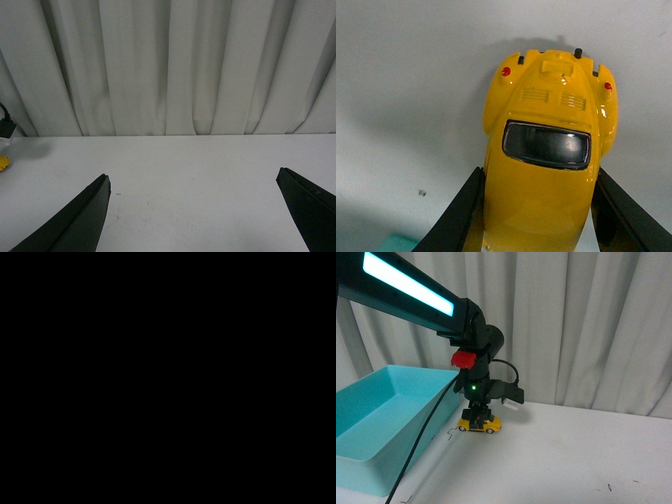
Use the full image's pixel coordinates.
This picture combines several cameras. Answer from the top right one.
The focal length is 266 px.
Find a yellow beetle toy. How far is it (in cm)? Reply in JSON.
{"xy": [551, 102], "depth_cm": 7.8}
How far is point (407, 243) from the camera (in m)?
0.175
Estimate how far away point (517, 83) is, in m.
0.084
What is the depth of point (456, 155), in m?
0.133
